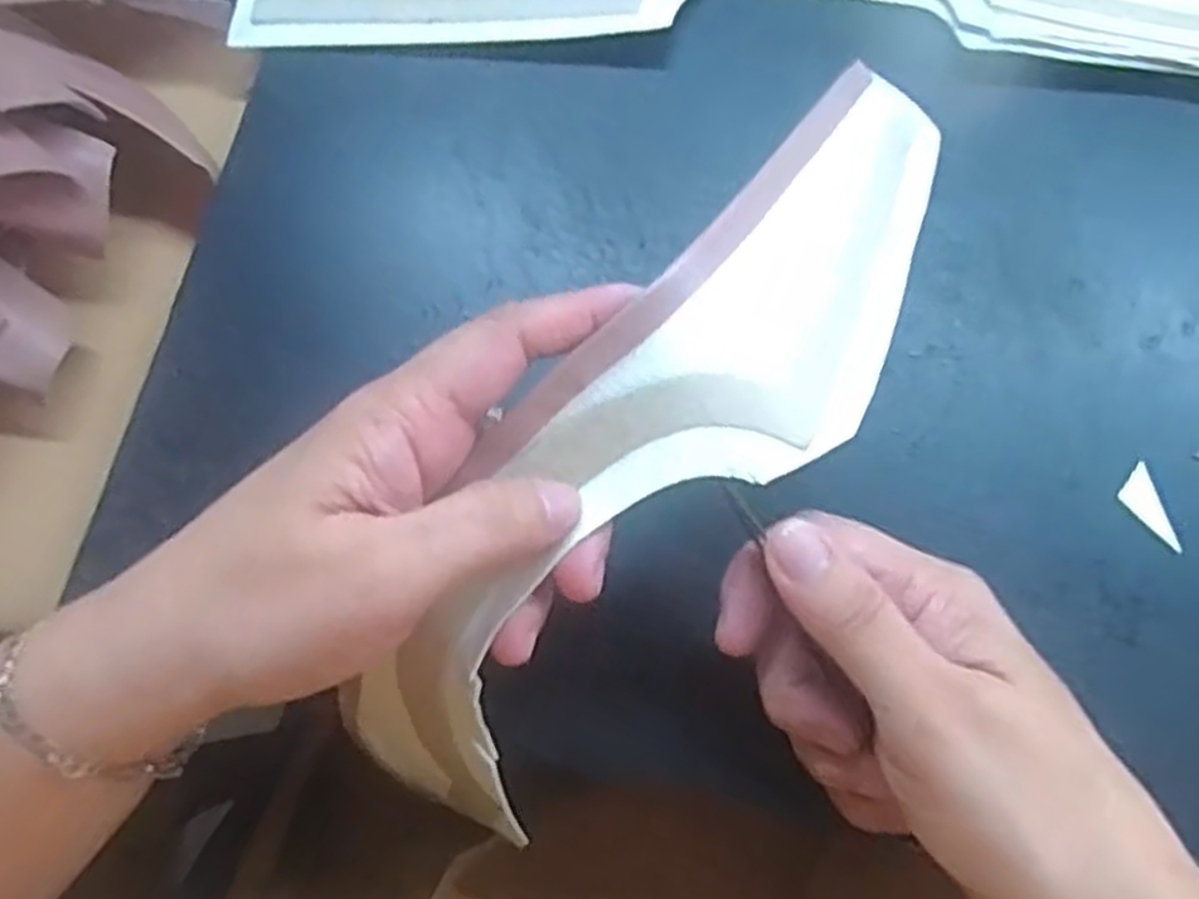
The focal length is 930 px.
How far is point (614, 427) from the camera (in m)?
0.233
